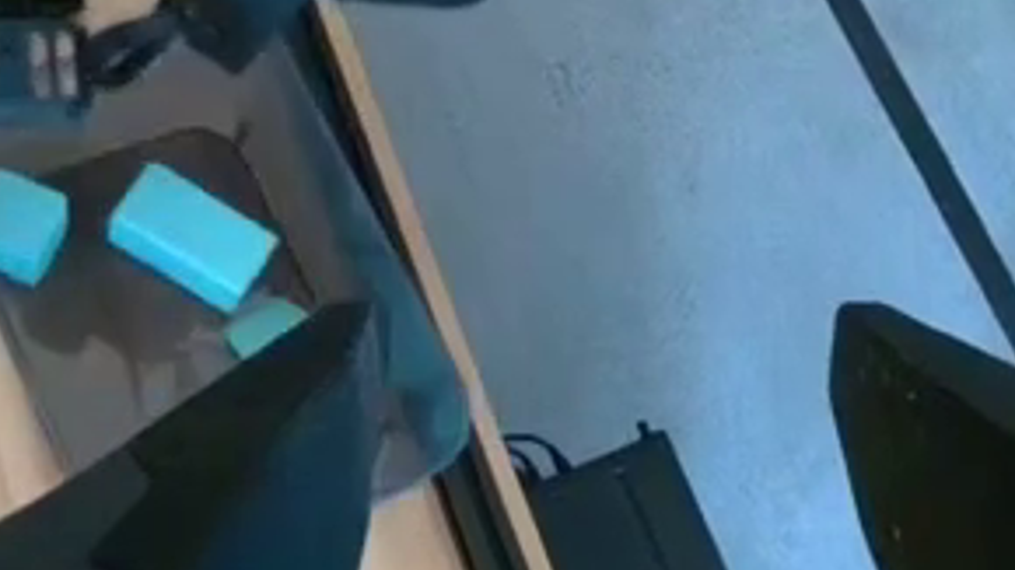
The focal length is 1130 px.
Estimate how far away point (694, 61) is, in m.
1.707
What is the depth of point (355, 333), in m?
0.101
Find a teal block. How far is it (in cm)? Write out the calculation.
Location: (176, 229)
Opposite edges: (123, 195), (257, 279)
Apparent size = sqrt((257 - 123)^2 + (279 - 195)^2) = 158 px
True size ≈ 6.4 cm
Distance = focal length * true size / apparent size = 1130 * 6.4 / 158 = 45.8 cm
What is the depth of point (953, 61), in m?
1.907
